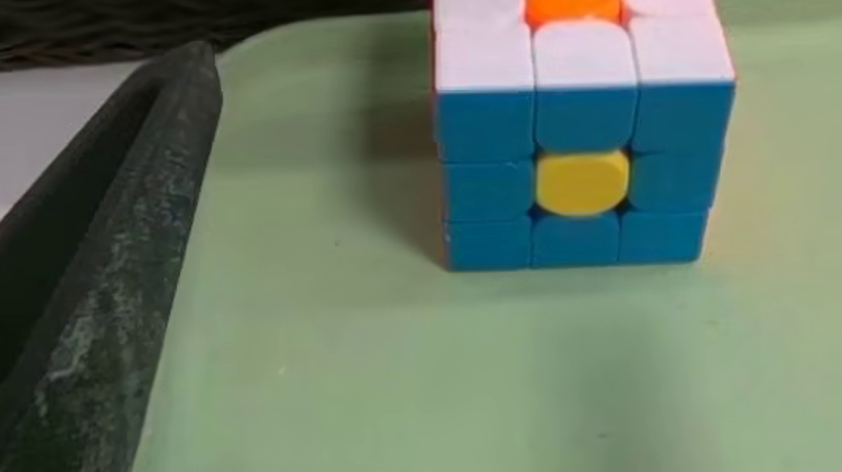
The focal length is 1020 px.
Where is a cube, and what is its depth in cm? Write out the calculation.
Position in the image: (580, 89)
Opposite edges: (434, 92), (734, 87)
Span in pixels = sqrt((734 - 434)^2 + (92 - 87)^2) = 300 px
Physical span: about 5.5 cm
Distance from the camera = focal length * physical span / span in pixels = 1020 * 5.5 / 300 = 18.7 cm
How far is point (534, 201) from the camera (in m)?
0.206
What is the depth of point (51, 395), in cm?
7.5
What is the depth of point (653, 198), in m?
0.207
